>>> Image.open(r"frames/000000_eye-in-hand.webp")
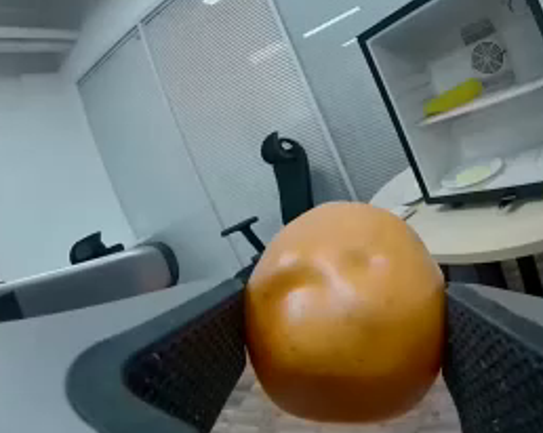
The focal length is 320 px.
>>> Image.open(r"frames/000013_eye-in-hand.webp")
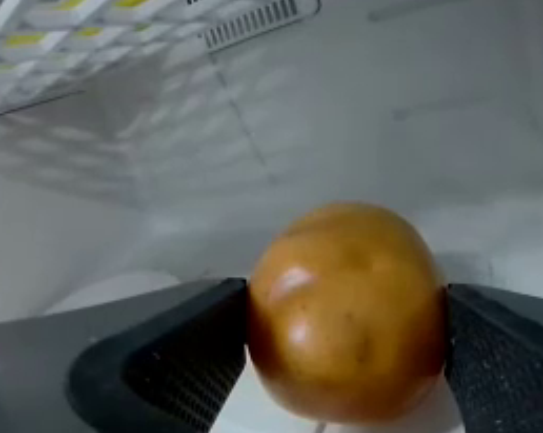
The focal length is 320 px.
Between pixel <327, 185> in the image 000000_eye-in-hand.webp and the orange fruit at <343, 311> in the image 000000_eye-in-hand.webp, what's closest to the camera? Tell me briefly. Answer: The orange fruit at <343, 311> in the image 000000_eye-in-hand.webp.
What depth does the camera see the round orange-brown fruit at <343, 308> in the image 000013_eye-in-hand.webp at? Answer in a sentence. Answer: I'd estimate 8 cm.
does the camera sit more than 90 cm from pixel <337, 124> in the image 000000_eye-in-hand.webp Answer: Yes
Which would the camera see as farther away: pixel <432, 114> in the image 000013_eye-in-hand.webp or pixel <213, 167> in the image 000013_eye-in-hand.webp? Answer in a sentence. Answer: That would be pixel <213, 167> in the image 000013_eye-in-hand.webp.
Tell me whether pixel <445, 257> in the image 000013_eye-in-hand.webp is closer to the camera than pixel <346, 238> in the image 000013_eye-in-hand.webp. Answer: No
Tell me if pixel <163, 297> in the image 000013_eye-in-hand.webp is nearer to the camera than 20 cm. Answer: Yes
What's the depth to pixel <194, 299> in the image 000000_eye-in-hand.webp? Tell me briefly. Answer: Maybe 9 cm.
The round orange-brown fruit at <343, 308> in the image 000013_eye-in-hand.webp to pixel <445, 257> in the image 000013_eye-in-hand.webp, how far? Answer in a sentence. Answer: My estimate is 10 cm.
